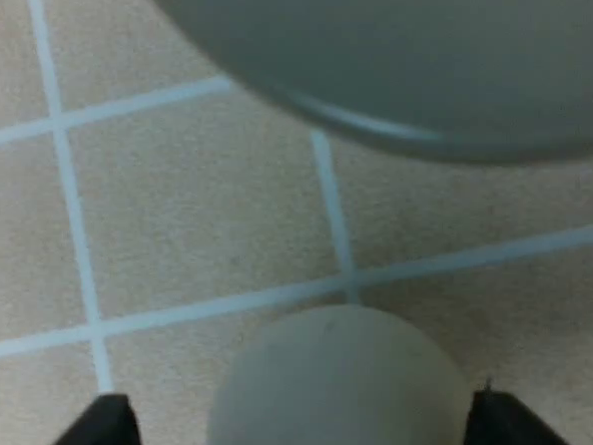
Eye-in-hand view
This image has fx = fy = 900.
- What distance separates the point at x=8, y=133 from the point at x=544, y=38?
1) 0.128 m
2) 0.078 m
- 1
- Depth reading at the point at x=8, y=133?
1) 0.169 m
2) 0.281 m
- 1
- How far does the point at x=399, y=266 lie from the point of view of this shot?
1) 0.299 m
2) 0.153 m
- 2
